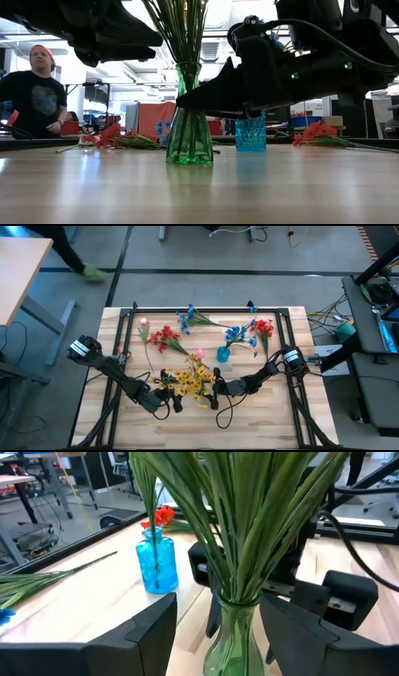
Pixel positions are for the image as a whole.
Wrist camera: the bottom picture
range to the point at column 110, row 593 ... 35.9 centimetres
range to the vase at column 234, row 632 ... 15.6 centimetres
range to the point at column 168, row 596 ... 10.1 centimetres
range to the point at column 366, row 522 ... 59.5 centimetres
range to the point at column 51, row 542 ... 263.9 centimetres
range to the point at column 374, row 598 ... 16.0 centimetres
